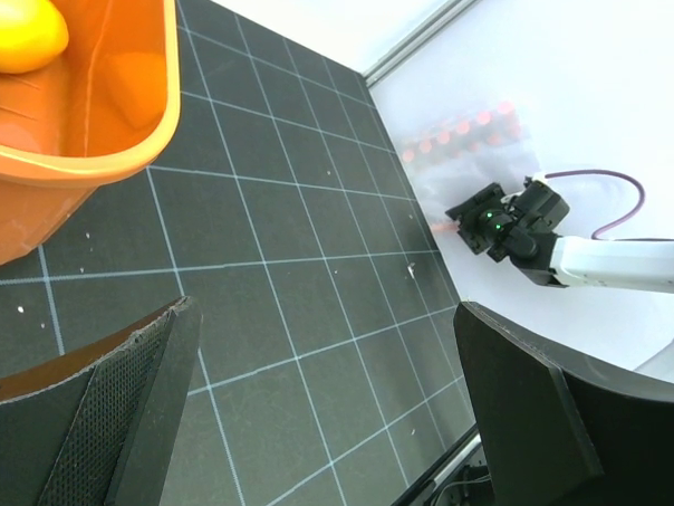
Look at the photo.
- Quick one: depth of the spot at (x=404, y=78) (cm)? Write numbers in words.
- Ninety-four centimetres.
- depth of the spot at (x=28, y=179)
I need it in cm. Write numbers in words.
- Seventeen centimetres.
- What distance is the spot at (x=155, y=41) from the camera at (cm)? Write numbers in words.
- Twenty-seven centimetres.
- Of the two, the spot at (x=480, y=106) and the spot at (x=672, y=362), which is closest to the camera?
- The spot at (x=672, y=362).
